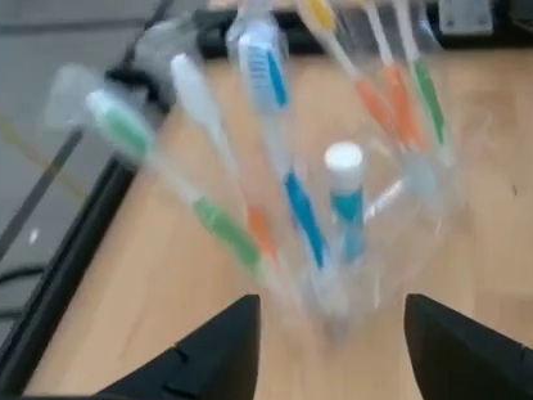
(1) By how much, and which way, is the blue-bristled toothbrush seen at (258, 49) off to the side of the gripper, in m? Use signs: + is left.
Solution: 0.024
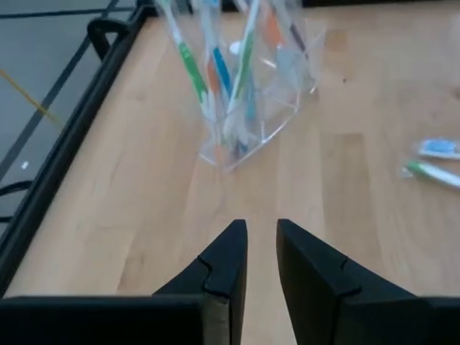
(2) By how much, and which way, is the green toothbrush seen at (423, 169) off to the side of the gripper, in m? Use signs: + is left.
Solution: -0.181
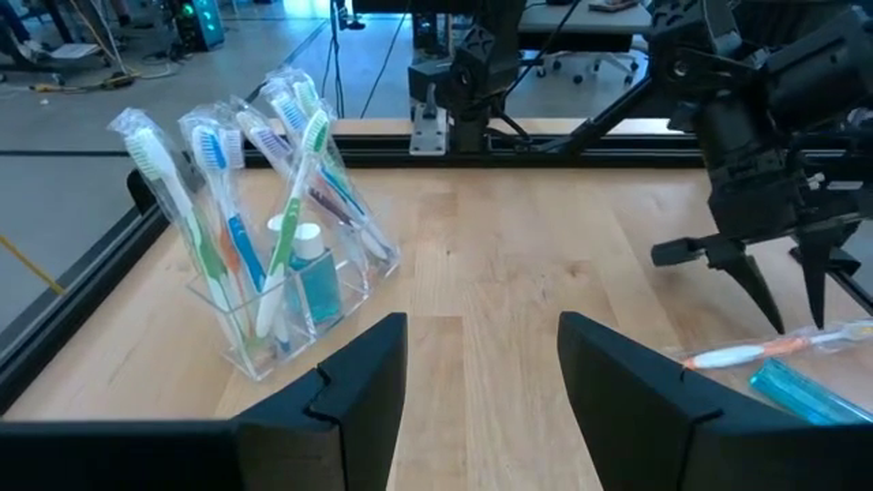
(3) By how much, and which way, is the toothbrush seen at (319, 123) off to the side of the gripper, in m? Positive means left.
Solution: 0.096
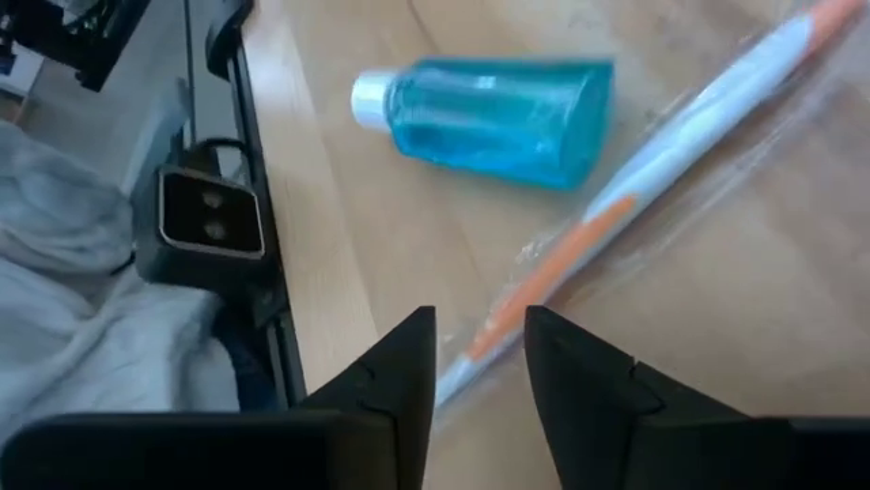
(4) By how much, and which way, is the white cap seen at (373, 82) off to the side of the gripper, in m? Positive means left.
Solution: 0.034
